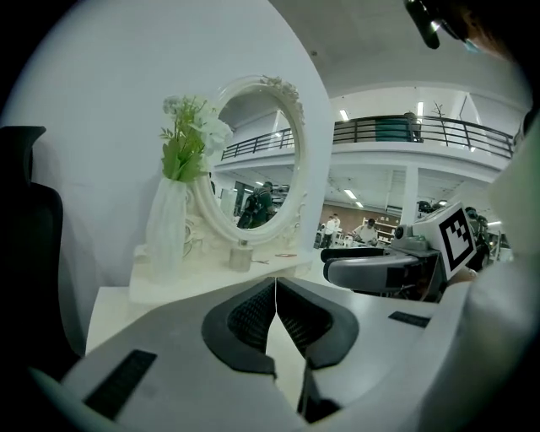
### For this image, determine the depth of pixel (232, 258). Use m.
Maybe 0.344 meters.

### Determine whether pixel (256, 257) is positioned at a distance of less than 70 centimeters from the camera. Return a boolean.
true

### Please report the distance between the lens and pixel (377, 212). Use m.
About 4.144 meters from the camera.

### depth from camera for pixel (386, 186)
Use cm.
The depth is 300.5 centimeters.

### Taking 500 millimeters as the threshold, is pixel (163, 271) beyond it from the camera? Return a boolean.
false

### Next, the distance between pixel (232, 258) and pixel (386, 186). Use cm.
Somewhere around 451.8 centimeters.

